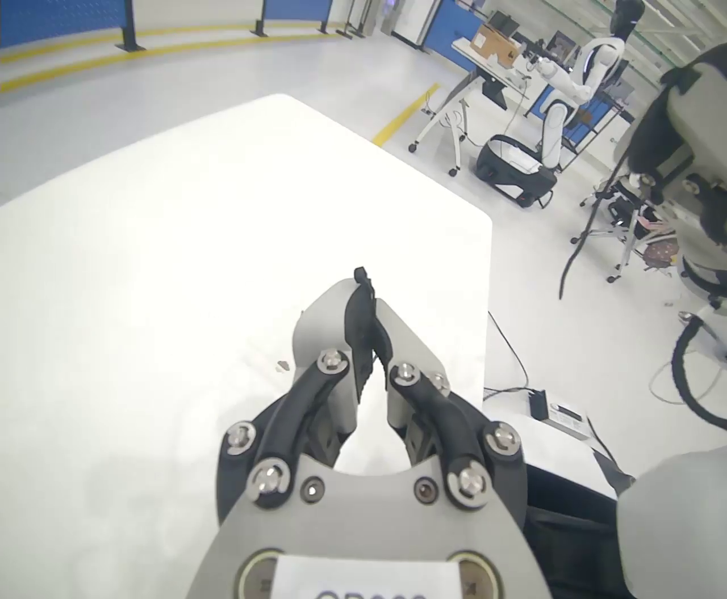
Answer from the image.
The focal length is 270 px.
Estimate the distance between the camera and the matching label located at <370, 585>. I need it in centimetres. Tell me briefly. Estimated at 5 centimeters.
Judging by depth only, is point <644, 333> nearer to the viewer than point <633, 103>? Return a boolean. true
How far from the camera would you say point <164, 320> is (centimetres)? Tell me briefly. Depth: 26 centimeters.
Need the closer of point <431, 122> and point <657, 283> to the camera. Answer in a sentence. The closer one is point <431, 122>.
